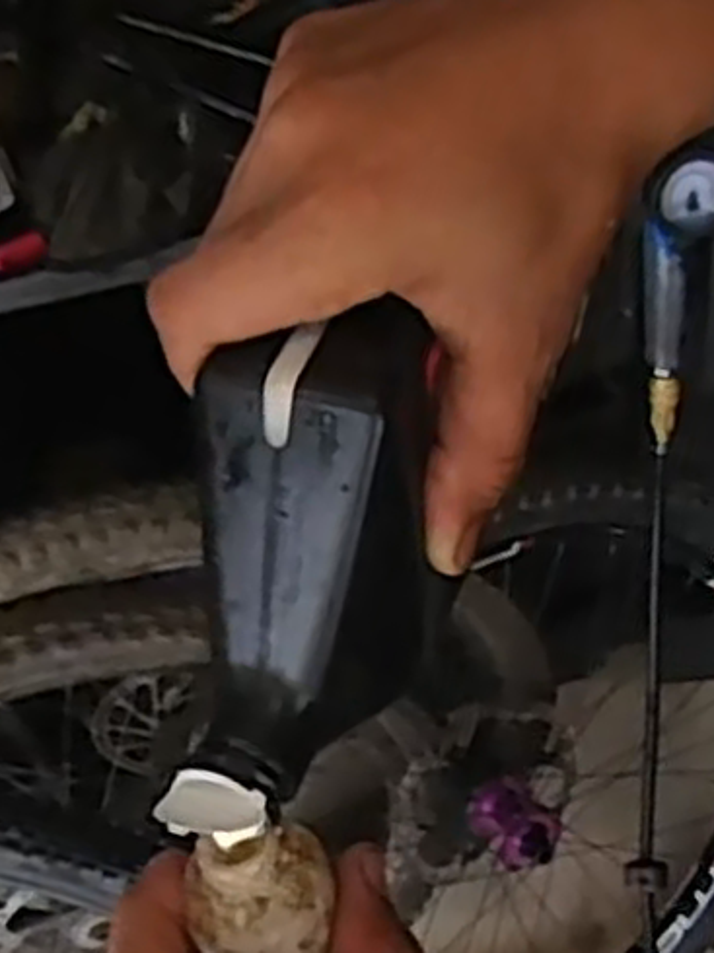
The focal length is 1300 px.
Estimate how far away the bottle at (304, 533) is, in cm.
32.3
